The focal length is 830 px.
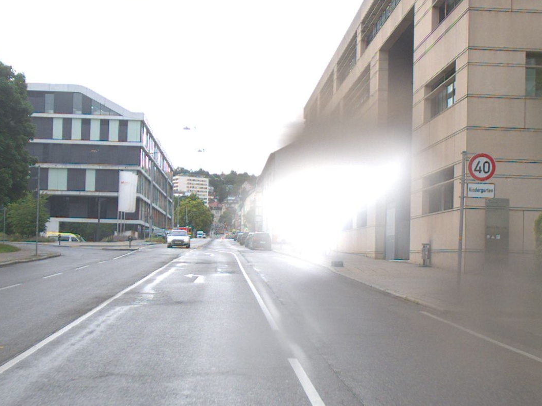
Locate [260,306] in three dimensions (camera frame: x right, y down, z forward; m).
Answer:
(-0.21, 1.99, 16.63)

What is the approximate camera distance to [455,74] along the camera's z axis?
34657mm

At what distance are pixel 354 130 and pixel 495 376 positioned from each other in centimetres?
5351

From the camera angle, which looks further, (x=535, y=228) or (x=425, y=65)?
(x=425, y=65)

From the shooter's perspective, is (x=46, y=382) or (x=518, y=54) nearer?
(x=46, y=382)

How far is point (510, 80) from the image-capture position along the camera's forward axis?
3291 cm

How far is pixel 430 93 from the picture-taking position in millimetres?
39982

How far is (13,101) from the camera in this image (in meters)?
51.1

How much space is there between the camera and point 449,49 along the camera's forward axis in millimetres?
35987

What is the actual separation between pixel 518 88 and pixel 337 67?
1582 inches

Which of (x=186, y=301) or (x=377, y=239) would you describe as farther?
(x=377, y=239)

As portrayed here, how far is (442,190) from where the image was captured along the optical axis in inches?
1516

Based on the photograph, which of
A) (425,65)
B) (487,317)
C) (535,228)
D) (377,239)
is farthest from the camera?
(377,239)

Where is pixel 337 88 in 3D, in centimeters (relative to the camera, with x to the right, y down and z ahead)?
(572, -951, 7203)

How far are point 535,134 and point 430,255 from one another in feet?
24.9

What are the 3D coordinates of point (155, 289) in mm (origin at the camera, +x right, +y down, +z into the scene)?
(-2930, 2096, 20781)

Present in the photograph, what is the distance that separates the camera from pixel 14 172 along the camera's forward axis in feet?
171

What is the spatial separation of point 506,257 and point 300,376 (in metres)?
24.9

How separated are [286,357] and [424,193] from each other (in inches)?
1213

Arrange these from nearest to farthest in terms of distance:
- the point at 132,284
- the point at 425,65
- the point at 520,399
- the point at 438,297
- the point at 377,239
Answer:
the point at 520,399 → the point at 438,297 → the point at 132,284 → the point at 425,65 → the point at 377,239

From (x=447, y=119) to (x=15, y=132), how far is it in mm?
29726

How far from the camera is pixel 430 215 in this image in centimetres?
3823

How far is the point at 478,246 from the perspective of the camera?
32.5 meters
